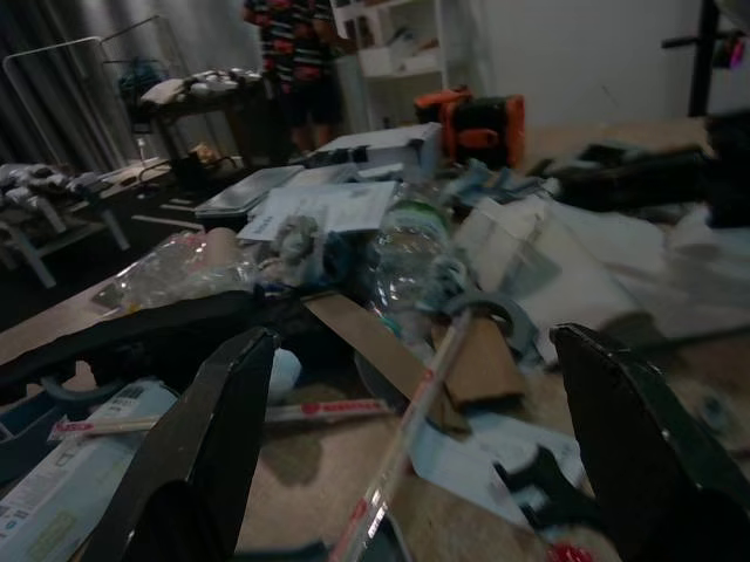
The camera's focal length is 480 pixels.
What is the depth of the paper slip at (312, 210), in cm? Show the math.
Real size ≈ 12.9 cm
Opposite edges: (257, 216), (389, 202)
Apparent size = √((389 − 257)² + (216 − 202)²) = 133 px
Distance = focal length × real size / apparent size = 480 × 12.9 / 133 = 46.6 cm
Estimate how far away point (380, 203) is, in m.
0.44
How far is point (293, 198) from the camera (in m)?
0.48
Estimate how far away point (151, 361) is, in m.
0.32
